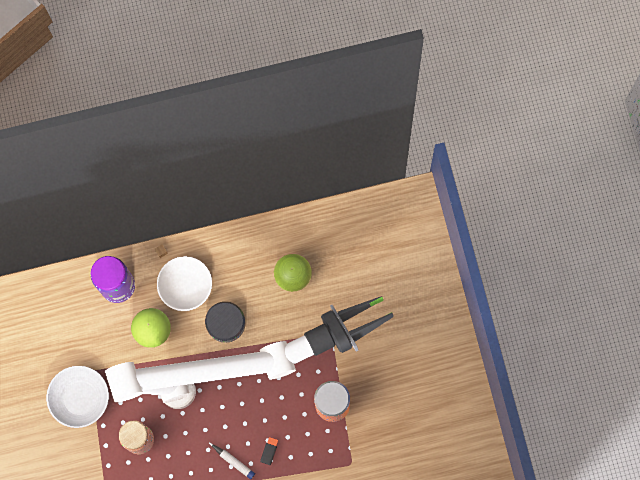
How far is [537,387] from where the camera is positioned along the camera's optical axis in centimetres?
438.0

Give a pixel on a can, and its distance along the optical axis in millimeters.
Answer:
(225, 322), 3450 millimeters

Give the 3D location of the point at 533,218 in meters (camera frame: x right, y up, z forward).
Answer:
(0.589, 0.059, 4.479)

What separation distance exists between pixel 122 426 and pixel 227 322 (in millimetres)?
318

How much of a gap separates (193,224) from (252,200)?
7.77 inches

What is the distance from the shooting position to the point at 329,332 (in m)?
3.256

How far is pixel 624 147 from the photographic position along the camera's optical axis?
4.518 metres

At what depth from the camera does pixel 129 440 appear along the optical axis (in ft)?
10.900

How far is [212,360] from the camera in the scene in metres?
3.188

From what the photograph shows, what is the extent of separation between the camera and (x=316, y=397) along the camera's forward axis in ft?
10.950

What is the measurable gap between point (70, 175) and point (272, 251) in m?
0.495

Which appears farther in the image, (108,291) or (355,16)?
(355,16)

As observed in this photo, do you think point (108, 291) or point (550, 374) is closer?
point (108, 291)

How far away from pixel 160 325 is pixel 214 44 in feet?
4.583

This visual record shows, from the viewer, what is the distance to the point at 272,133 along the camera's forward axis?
3688 millimetres

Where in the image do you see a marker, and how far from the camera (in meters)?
(234, 462), 3.405 meters

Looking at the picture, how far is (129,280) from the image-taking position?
3413 millimetres

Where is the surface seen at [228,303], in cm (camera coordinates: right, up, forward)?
(-19.5, -13.5, 345.9)
